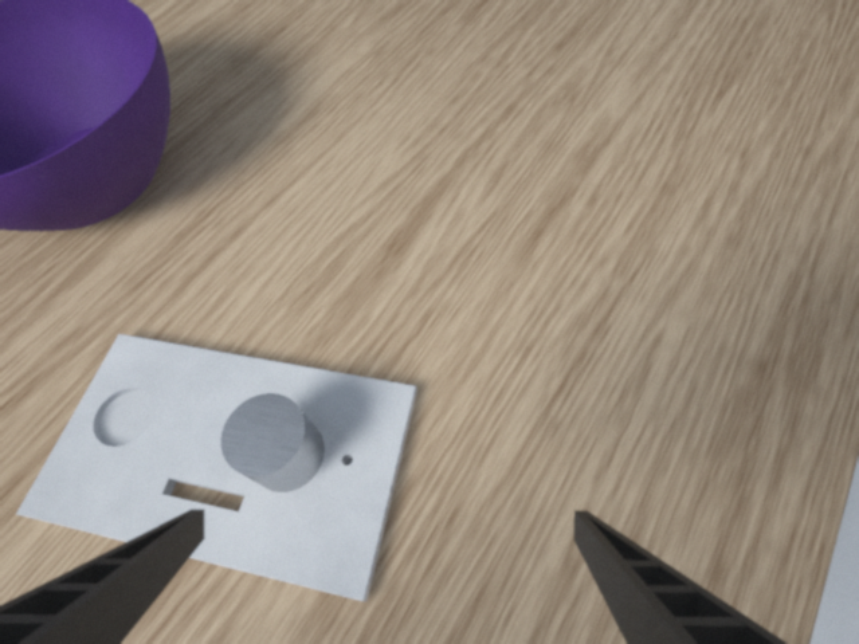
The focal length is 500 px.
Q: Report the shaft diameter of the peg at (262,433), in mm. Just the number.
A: 39
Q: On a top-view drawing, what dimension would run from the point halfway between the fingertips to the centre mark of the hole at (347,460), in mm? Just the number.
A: 63
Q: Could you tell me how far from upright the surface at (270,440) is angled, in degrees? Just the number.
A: 90
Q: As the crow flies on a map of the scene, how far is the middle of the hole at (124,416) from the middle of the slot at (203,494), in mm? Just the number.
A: 70
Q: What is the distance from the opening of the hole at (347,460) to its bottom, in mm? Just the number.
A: 7
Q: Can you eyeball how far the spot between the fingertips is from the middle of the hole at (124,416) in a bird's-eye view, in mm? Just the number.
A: 184
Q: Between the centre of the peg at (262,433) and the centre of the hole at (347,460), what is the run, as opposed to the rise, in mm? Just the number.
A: 32
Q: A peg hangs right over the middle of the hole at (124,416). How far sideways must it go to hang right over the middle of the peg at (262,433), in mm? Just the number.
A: 99
